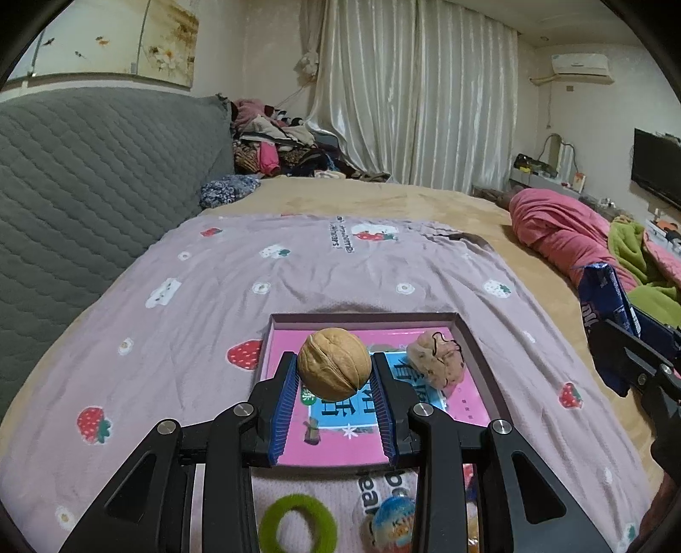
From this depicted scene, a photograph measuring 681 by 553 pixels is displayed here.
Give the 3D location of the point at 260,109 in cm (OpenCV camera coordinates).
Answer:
(-55.1, -132.3, 152.8)

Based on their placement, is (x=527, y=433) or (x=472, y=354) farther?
(x=472, y=354)

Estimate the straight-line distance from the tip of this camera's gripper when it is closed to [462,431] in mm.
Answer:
74

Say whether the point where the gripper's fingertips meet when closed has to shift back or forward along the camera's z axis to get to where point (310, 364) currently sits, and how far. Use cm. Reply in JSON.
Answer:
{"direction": "back", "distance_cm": 2.2}

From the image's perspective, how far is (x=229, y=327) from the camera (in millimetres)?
397

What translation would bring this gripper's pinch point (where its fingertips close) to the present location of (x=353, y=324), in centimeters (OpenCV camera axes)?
(2.8, 1.7, 27.9)

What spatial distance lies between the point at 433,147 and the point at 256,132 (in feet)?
5.741

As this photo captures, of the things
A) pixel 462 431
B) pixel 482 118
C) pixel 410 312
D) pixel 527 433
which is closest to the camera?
pixel 462 431

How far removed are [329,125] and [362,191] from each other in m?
1.390

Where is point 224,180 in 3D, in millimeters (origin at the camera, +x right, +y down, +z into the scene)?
(-582, -575, 1190)

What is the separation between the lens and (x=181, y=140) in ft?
2.747

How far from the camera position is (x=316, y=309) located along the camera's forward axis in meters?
0.436

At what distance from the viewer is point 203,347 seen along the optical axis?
0.357m

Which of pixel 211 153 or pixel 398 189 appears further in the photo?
pixel 398 189

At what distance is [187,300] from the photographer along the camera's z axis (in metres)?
0.437

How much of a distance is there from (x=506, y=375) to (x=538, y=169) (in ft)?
10.370

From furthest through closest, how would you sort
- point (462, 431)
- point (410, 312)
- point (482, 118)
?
point (482, 118) > point (410, 312) > point (462, 431)

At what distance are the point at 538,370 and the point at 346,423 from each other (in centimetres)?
32.9

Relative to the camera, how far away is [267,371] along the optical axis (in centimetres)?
33.2

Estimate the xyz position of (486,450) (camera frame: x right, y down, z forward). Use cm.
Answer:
(4.6, 4.9, 6.0)

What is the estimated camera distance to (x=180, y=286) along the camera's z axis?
1.546 feet

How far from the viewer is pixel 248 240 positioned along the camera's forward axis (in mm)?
648

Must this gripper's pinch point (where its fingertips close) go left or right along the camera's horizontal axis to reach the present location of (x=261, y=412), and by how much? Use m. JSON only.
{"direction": "left", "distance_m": 0.025}

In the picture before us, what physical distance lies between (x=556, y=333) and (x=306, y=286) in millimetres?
525

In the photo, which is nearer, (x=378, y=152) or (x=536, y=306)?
(x=536, y=306)

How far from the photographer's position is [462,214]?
40.85 inches

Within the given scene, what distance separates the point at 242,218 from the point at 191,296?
0.413 meters
